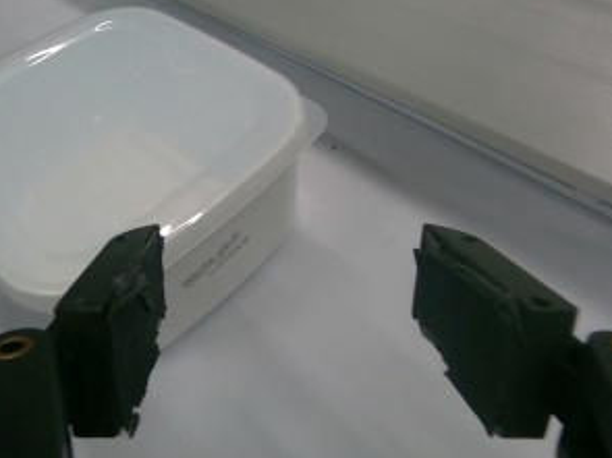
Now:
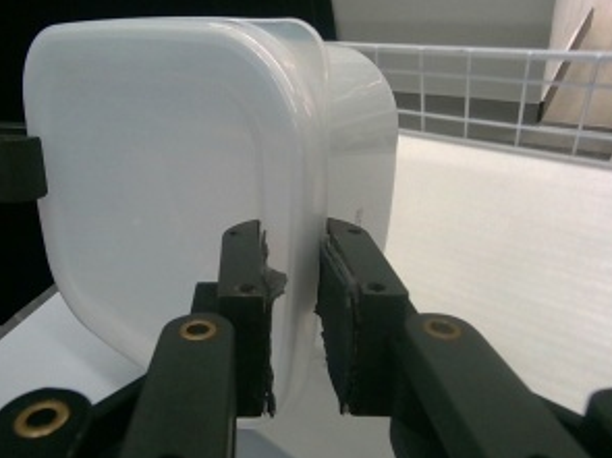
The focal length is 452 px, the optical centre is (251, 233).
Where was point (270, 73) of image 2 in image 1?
moved
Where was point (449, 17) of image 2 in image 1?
out of view
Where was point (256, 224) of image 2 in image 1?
moved
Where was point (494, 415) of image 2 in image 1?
on the gripper
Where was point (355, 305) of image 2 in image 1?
on the gripper
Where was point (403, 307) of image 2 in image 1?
on the gripper
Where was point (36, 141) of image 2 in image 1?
moved
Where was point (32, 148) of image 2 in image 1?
moved
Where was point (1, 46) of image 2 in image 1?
out of view
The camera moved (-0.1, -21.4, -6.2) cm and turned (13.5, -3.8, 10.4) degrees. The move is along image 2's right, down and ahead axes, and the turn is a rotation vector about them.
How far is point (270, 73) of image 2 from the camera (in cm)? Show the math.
Match in image 1: it moved, so can't triangulate
Depth by eye ≈ 9.6 cm
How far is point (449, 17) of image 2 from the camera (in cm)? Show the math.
Match in image 1: out of view, so can't triangulate
Depth by eye ≈ 154.2 cm
